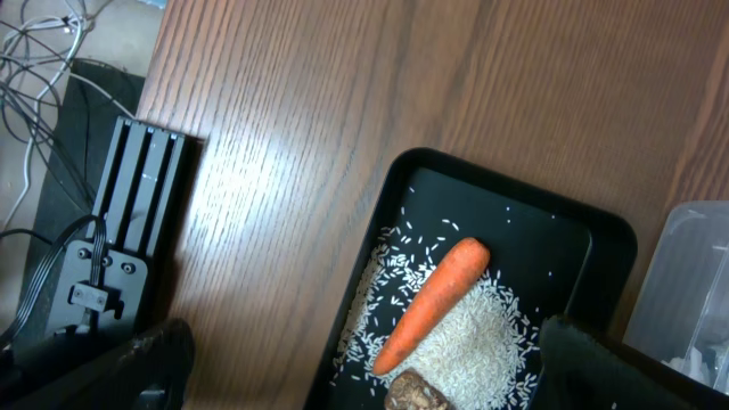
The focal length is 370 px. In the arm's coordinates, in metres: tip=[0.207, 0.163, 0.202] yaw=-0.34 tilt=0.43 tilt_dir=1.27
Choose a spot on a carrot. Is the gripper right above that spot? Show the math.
Carrot: at (449, 284)
Spot straight below the gripper: (370, 241)
Gap right in the image ≈ 0.060 m
Gap up in the image ≈ -0.031 m
Image right, in the arm's axes = (cos(yaw), sin(yaw)) = (cos(-0.34), sin(-0.34)) = (0.943, -0.333)
Image up, in the arm's axes = (-sin(yaw), cos(yaw)) = (0.333, 0.943)
Move = gap right · image right + gap up · image up = 0.060 · (0.943, -0.333) + (-0.031) · (0.333, 0.943) = (0.046, -0.049) m
New position = tip + move = (0.207, 0.163) + (0.046, -0.049) = (0.253, 0.114) m
Distance to move = √(0.046² + (-0.049)²) = 0.067 m
Lined up (within 0.02 m)? 0.067 ≥ 0.02, so no
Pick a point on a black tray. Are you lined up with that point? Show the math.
Black tray: at (563, 246)
Spot straight below the gripper: (370, 241)
Gap right in the image ≈ 0.156 m
Gap up in the image ≈ -0.004 m
Image right, in the arm's axes = (cos(yaw), sin(yaw)) = (cos(-0.34), sin(-0.34)) = (0.943, -0.333)
Image up, in the arm's axes = (-sin(yaw), cos(yaw)) = (0.333, 0.943)
Move = gap right · image right + gap up · image up = 0.156 · (0.943, -0.333) + (-0.004) · (0.333, 0.943) = (0.146, -0.056) m
New position = tip + move = (0.207, 0.163) + (0.146, -0.056) = (0.353, 0.107) m
Distance to move = √(0.146² + (-0.056)²) = 0.156 m
Lined up (within 0.02 m)? 0.156 ≥ 0.02, so no
